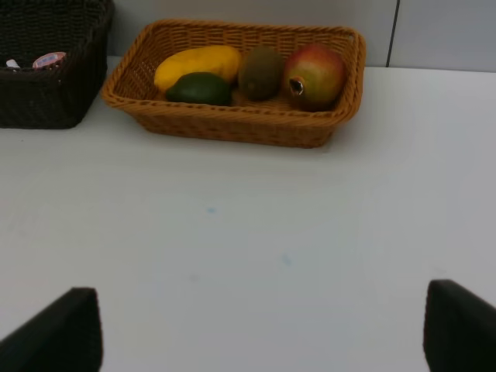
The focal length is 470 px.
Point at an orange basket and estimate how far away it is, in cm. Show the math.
Location: (232, 129)
Edges: (108, 77), (362, 89)
Size in the image = sqrt((362 - 108)^2 + (89 - 77)^2) = 254 px
True size ≈ 29.8 cm
Depth = focal length * true size / size in the image = 470 * 29.8 / 254 = 55.1 cm
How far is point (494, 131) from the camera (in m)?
0.551
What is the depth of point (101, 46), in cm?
61.8
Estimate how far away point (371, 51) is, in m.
0.670
